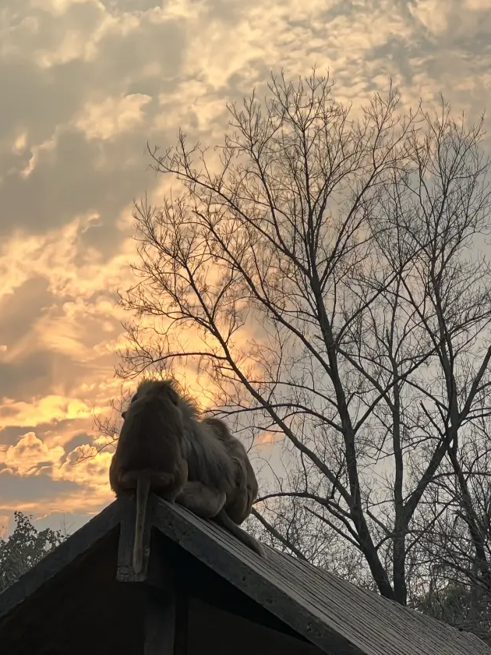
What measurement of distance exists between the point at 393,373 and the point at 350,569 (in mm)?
4658

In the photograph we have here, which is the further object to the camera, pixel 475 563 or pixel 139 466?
pixel 475 563

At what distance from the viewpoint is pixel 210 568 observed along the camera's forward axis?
4.25 m

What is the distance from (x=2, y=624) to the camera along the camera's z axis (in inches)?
189

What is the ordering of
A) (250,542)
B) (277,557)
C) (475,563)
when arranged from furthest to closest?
1. (475,563)
2. (277,557)
3. (250,542)

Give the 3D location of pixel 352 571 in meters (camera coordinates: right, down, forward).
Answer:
(2.49, 5.65, 20.38)

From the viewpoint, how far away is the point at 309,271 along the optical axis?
2095 cm

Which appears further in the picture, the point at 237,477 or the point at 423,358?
the point at 423,358

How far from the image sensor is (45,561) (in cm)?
431

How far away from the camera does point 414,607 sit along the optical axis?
19.1 m

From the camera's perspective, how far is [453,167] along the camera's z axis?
2055cm

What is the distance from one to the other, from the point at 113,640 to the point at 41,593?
1319 millimetres

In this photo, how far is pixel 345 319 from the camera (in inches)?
824

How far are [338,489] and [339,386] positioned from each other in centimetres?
245

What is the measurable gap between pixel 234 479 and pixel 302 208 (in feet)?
51.9

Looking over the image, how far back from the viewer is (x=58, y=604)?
5.03 meters

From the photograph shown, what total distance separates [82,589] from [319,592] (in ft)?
5.57

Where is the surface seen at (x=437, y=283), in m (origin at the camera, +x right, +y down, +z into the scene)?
(4.43, -1.02, 20.25)

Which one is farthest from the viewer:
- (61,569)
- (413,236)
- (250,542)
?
(413,236)

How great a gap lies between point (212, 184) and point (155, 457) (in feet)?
55.3

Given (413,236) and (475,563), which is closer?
(475,563)

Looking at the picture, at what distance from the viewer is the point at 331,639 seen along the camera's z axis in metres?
3.96

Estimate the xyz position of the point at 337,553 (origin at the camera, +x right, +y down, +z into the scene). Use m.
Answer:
(2.14, 5.28, 20.55)
